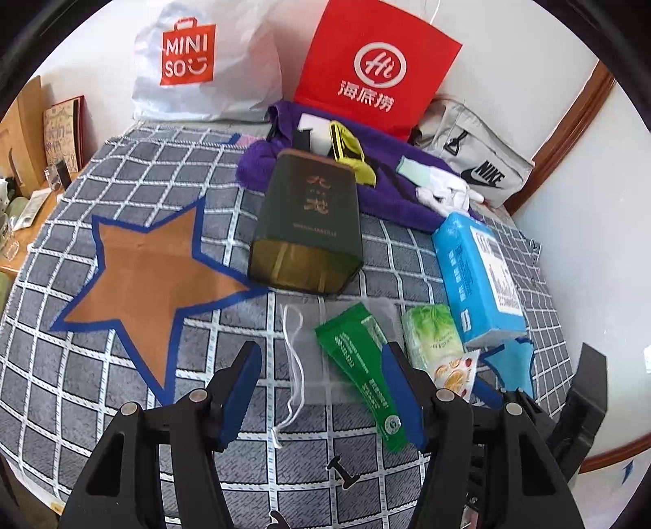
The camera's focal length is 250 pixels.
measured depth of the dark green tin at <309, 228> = 170 mm
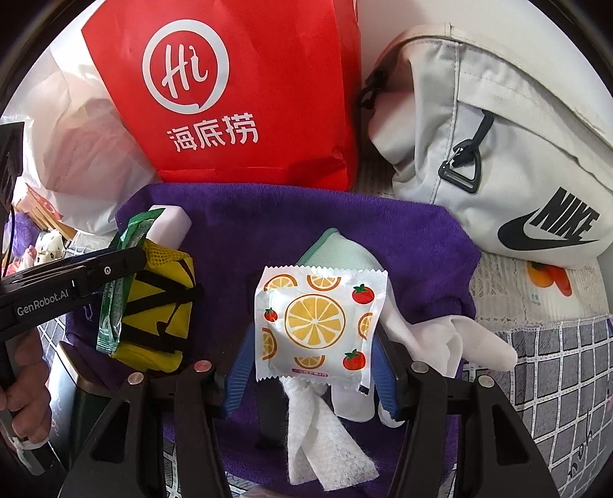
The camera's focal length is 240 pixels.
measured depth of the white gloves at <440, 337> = 99 mm
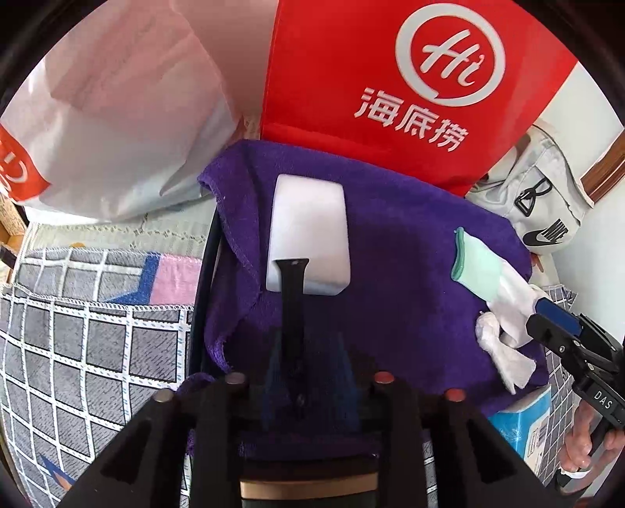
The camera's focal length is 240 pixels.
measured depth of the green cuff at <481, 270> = 203 mm
